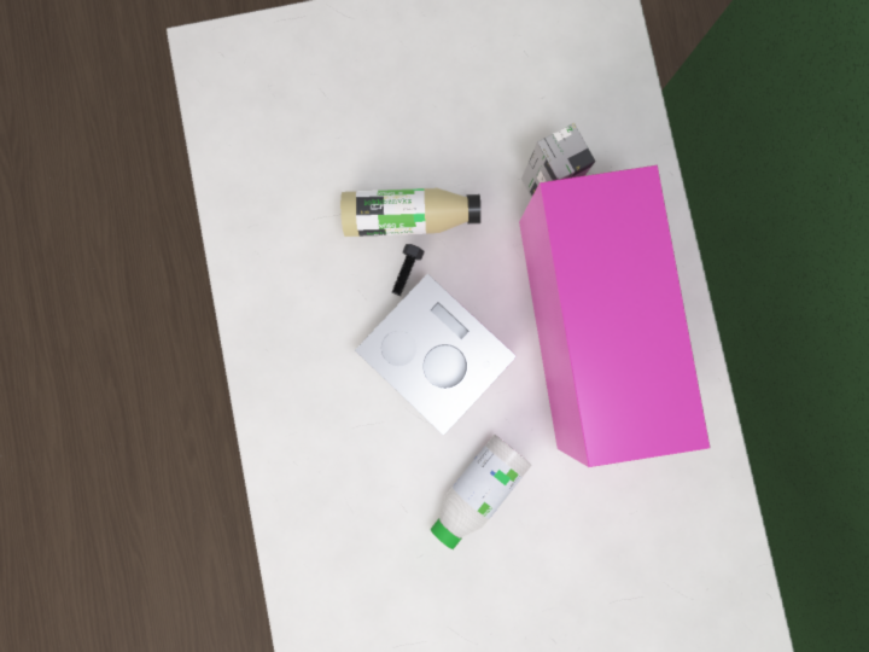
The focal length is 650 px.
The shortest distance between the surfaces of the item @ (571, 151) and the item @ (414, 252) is 12.7 centimeters.
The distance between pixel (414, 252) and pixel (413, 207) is 4.9 centimeters.
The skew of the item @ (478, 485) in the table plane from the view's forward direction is 41°.
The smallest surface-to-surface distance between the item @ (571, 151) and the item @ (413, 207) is 5.1 centimeters.
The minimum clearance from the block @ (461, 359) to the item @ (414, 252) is 0.8 centimeters.
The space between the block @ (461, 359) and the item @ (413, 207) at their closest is 4.5 centimeters.
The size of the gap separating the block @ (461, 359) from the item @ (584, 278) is 3.2 centimeters.
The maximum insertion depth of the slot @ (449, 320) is 1.6 centimeters.
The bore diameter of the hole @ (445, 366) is 4.3 centimeters.
